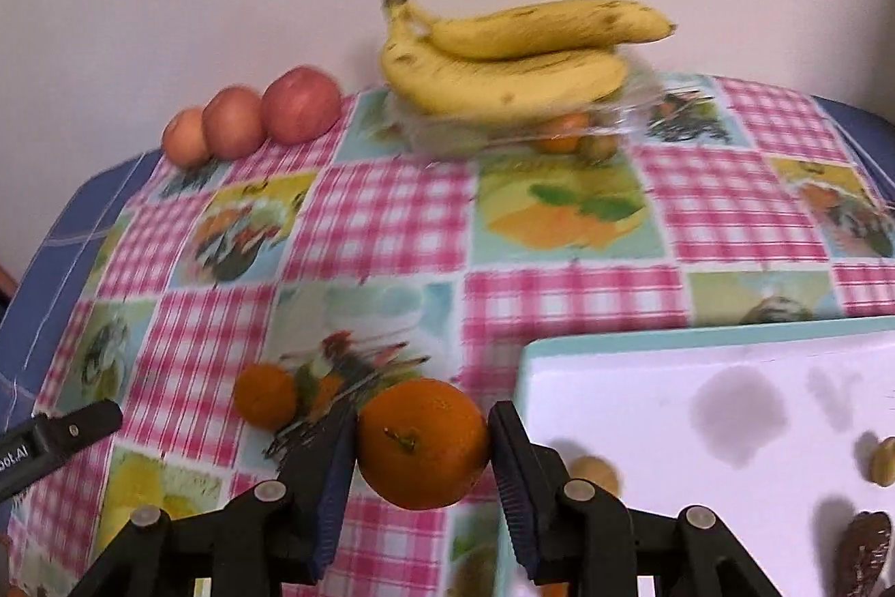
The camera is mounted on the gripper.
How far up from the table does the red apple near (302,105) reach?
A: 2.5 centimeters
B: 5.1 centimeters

B

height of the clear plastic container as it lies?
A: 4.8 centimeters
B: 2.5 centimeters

A

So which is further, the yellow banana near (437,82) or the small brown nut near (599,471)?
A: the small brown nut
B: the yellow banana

B

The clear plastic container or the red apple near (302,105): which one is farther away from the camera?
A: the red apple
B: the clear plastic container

A

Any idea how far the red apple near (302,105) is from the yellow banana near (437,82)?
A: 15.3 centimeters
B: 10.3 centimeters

A

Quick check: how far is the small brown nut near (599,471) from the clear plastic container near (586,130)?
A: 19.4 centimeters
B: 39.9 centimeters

A

